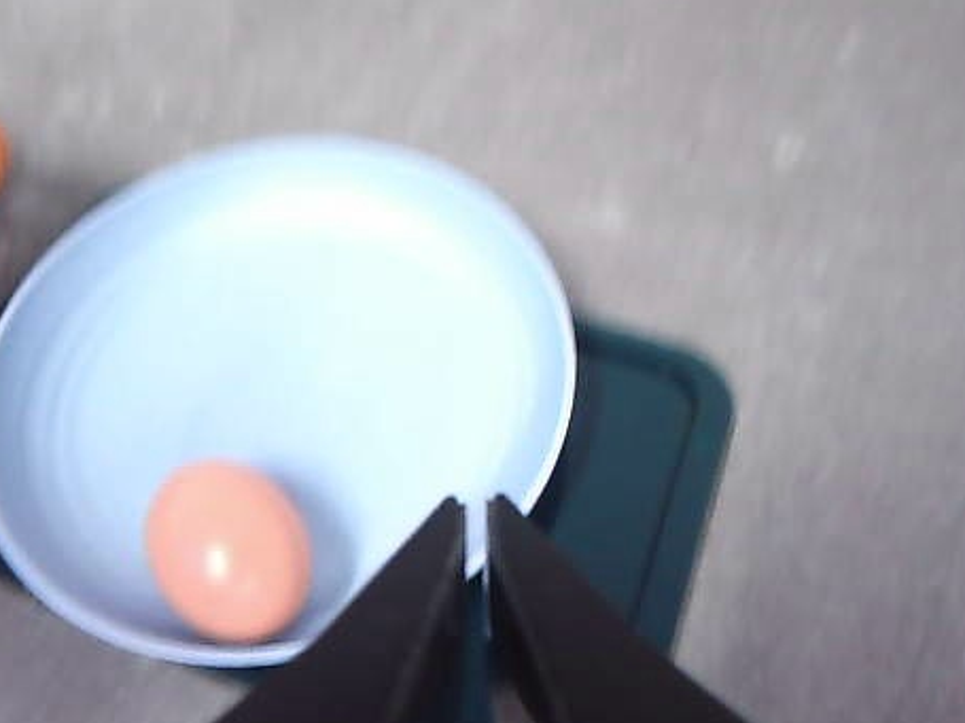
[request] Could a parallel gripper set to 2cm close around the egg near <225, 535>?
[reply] no
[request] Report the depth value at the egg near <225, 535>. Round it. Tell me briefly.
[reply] The depth of the egg near <225, 535> is 27cm.
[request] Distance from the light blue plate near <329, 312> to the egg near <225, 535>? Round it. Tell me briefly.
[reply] The distance of the egg near <225, 535> from the light blue plate near <329, 312> is about 11cm.
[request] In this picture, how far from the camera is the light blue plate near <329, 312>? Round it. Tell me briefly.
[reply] Relative to the camera, the light blue plate near <329, 312> sits at a depth of 36cm.
